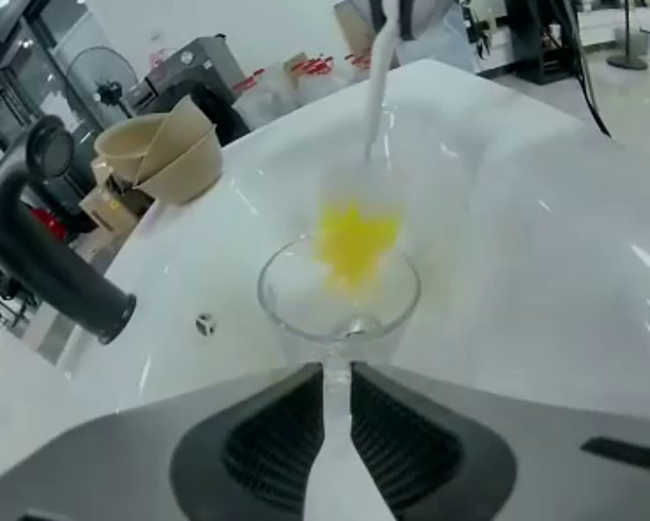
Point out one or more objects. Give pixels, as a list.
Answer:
- bowl (338, 288)

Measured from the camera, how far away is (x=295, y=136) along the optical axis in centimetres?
28.5

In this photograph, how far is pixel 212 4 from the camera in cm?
134.9

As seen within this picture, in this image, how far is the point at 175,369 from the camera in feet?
0.440

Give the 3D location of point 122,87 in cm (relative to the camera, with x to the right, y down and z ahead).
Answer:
(-171.7, -141.3, 165.2)

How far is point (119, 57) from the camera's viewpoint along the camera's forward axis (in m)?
1.484

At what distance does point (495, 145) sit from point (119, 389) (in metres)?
0.268

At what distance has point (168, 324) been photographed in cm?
16.1

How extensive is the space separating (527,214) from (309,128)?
253 millimetres

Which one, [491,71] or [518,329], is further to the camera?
[491,71]

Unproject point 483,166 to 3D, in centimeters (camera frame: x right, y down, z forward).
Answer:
(8.9, -5.1, 13.0)

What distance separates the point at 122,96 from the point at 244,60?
1.089 meters

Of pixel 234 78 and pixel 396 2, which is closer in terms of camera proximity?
pixel 396 2

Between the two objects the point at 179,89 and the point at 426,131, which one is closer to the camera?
the point at 426,131

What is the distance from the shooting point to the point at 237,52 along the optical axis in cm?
162.0

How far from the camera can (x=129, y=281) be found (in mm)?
203

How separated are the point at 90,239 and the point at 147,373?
3.565m

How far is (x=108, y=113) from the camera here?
78.22 inches
